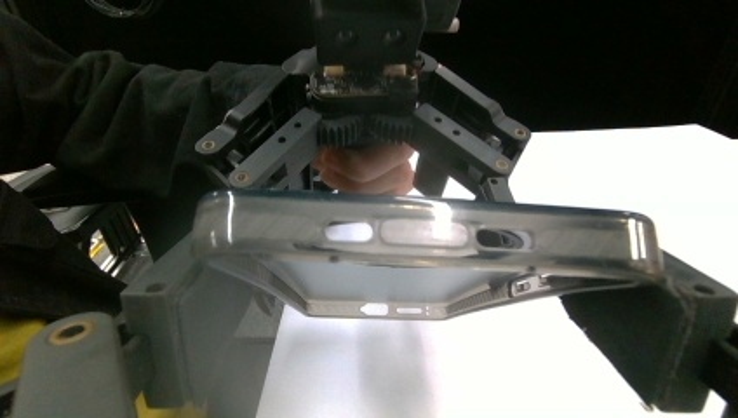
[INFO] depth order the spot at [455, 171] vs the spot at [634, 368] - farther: the spot at [455, 171]
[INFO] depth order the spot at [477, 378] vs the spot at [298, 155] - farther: the spot at [477, 378]
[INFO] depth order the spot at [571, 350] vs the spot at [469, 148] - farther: the spot at [571, 350]
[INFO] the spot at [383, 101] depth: 0.166 m
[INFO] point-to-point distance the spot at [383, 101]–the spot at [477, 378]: 0.162 m
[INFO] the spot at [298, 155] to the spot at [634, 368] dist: 0.127 m
